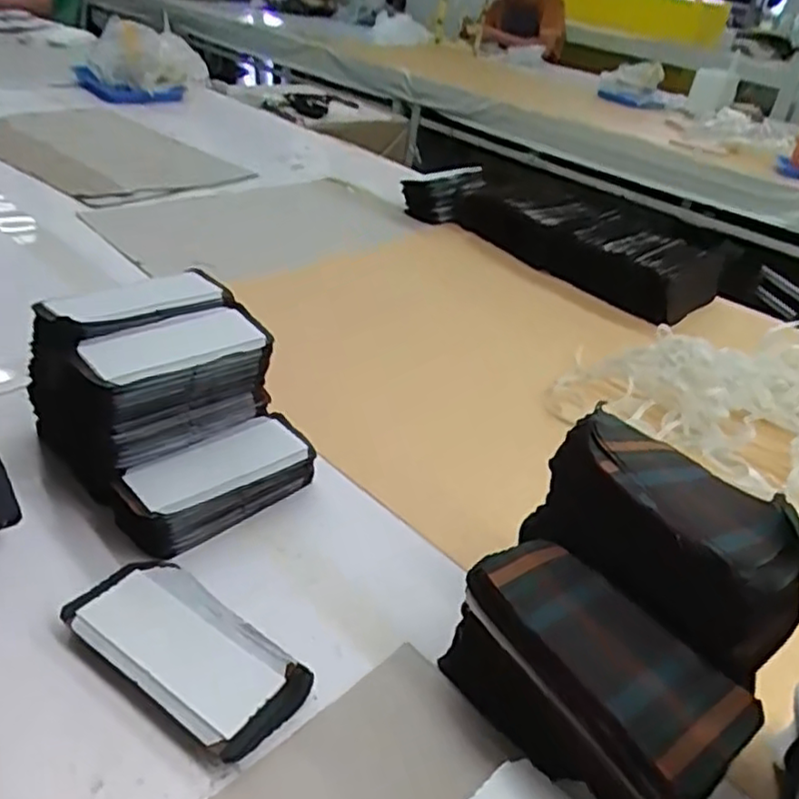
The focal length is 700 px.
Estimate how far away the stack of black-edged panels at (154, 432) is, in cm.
60.9
